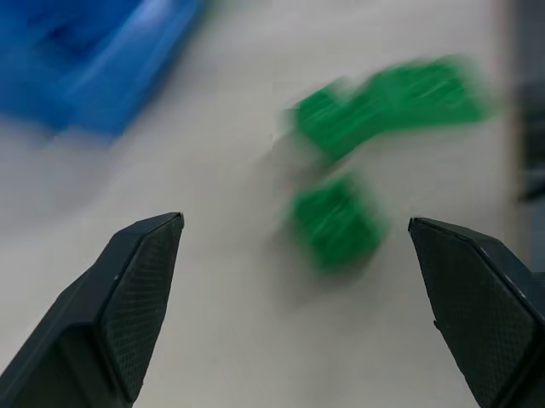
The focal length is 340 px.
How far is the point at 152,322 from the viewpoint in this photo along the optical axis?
0.077m

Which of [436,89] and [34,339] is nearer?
[34,339]

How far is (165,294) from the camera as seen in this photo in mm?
88

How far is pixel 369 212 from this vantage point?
0.150 meters

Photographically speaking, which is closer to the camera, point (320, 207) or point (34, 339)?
point (34, 339)

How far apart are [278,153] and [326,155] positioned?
2.7cm

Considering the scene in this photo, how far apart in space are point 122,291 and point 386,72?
174 millimetres

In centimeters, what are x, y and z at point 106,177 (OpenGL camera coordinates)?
(-10.2, 1.7, -20.5)

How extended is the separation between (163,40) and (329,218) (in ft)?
0.542

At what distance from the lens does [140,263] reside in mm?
70

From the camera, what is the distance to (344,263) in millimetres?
136

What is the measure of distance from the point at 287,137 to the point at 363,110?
0.042 m

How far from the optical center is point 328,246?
0.140m

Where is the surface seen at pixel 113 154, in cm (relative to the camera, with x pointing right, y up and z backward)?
(-10.1, 3.3, -21.3)

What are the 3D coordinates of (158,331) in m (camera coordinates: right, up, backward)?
(-0.028, -0.031, -0.081)

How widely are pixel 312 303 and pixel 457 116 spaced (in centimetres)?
12.2

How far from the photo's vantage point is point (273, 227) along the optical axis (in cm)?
15.9

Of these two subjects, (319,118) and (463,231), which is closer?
(463,231)

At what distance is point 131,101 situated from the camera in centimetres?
21.5

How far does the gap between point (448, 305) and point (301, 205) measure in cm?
8.5

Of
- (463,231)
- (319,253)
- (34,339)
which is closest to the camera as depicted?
(34,339)

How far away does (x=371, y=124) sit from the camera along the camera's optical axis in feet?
0.560

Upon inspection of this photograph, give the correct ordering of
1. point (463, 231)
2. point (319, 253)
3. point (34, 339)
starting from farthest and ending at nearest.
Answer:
1. point (319, 253)
2. point (463, 231)
3. point (34, 339)
